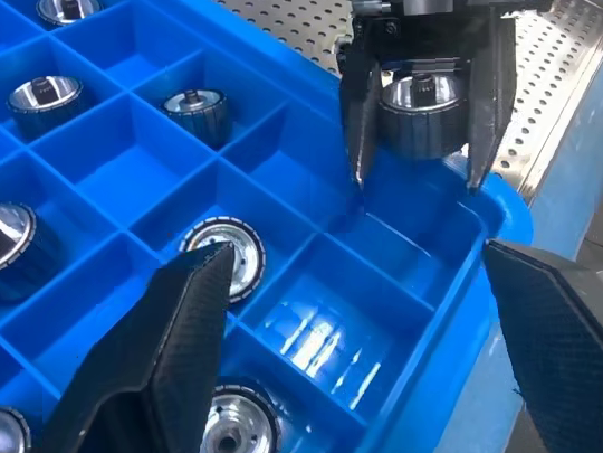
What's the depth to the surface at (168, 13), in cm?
23.3 cm
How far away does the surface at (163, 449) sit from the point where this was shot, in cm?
6.6 cm
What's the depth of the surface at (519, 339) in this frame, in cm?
8.6 cm
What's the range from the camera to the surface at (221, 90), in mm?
241 mm
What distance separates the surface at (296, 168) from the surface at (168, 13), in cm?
10.8 cm
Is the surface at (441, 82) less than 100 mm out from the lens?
no
